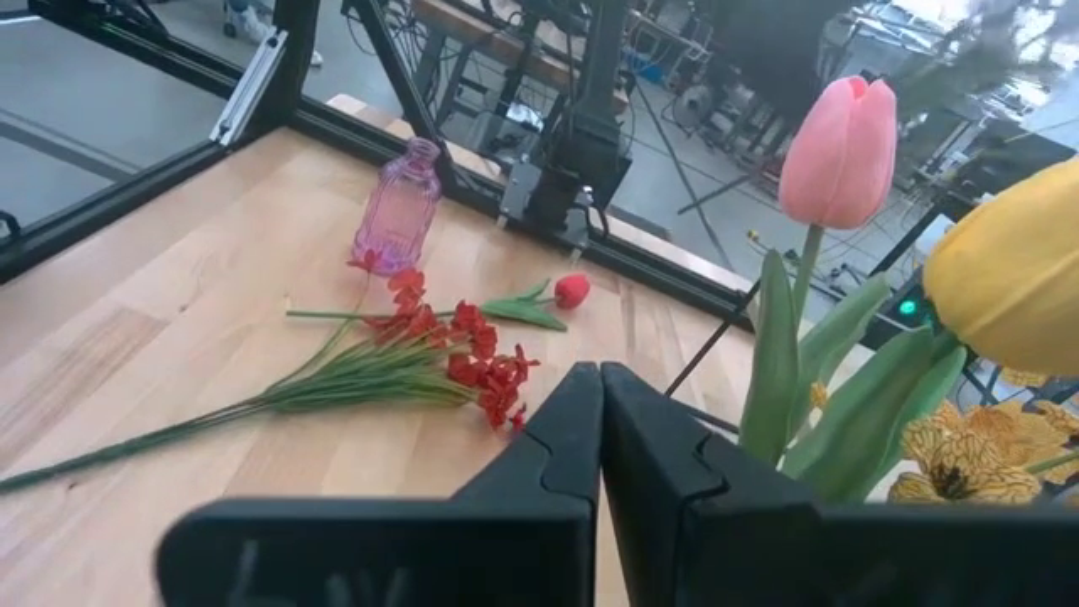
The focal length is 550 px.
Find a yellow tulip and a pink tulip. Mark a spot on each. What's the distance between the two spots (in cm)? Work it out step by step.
Yellow tulip: pixel (1012, 277), depth ≈ 9.5 cm
Pink tulip: pixel (838, 150), depth ≈ 15.9 cm
Offset across the image ≈ 4.0 cm
Depth offset = 15.9 - 9.5 = 6.4 cm
Total distance = sqrt(offset across the image^2 + depth offset^2) = sqrt(4.0^2 + 6.4^2) = 7.5 cm
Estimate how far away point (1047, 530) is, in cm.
3.4
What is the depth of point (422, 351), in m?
0.428
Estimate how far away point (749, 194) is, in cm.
439.6
